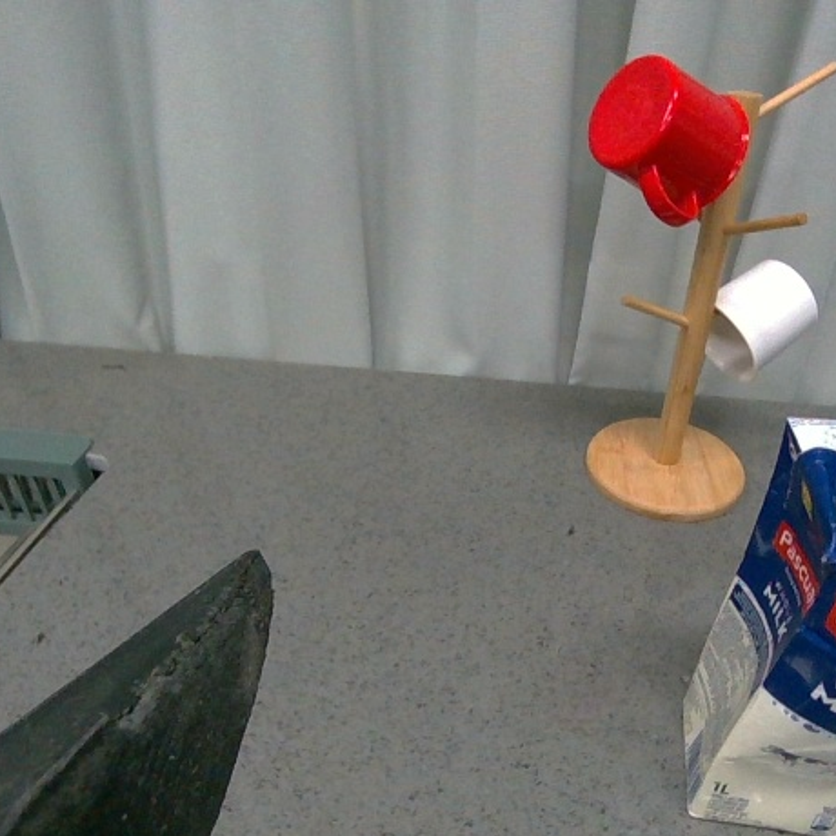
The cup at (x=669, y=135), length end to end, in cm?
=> close to 9.1 cm
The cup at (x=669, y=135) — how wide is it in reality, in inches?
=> Approximately 2.6 in.
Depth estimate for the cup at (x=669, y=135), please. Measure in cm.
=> Estimated at 39.6 cm.
